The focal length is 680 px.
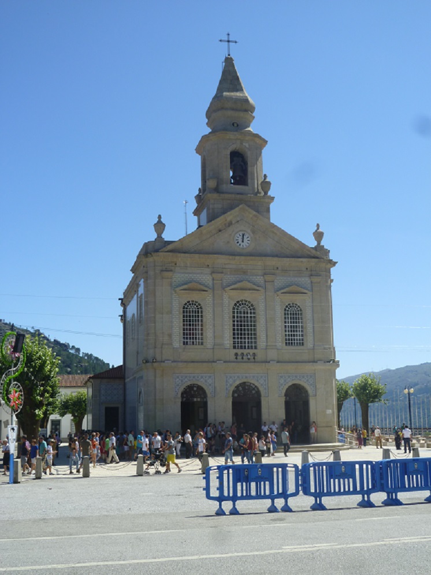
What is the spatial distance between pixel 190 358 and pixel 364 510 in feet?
75.8

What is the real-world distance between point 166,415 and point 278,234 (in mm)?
12539

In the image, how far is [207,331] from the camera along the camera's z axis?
3875cm

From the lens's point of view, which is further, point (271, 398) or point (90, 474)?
point (271, 398)

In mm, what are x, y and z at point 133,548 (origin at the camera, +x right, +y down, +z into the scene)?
(-1337, 4238, 11078)

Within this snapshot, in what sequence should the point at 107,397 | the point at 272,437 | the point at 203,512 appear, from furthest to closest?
the point at 107,397 > the point at 272,437 > the point at 203,512

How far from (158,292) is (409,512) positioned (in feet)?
81.3

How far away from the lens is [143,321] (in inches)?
1560

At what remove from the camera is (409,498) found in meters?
17.6

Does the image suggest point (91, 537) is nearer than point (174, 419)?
Yes

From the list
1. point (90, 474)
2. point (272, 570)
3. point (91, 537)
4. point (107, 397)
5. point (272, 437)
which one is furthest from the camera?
point (107, 397)

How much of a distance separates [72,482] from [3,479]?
11.3ft

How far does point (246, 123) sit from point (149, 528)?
35.2m

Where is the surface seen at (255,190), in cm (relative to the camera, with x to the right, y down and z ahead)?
(252, -616, 4341)

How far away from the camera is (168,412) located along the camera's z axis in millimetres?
37125

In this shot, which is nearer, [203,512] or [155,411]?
[203,512]

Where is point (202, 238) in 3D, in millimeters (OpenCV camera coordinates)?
(-755, -2834, 39594)

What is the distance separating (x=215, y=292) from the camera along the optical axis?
128 feet

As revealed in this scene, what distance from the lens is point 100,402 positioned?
49406 millimetres

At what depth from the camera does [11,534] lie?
12898 mm

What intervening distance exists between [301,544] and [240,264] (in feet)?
95.6

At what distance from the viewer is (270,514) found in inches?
604

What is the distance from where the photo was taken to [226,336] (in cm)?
3894
